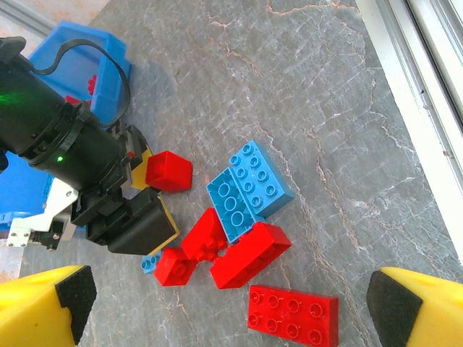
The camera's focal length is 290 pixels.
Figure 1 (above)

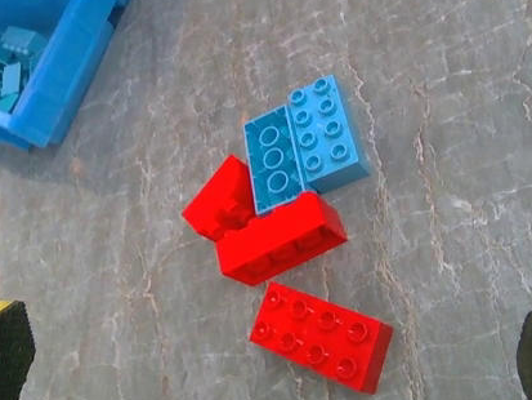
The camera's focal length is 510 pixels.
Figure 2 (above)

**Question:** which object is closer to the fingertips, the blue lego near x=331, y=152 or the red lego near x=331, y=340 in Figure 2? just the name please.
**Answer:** the red lego

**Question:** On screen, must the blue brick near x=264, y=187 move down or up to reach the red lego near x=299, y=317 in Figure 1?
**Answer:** down

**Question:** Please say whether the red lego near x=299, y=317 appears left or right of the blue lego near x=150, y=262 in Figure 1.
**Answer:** right

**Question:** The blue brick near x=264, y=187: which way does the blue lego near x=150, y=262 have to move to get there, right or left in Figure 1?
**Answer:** right

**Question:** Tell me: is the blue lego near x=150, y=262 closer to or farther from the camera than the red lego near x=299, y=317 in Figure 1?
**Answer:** farther

